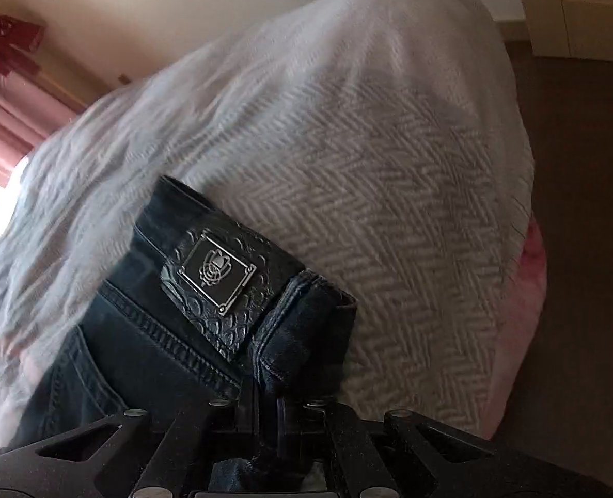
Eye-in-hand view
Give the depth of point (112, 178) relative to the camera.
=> It's roughly 16.2 inches from the lens.
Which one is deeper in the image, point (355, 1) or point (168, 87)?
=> Point (168, 87) is further away.
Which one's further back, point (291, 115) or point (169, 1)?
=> point (169, 1)
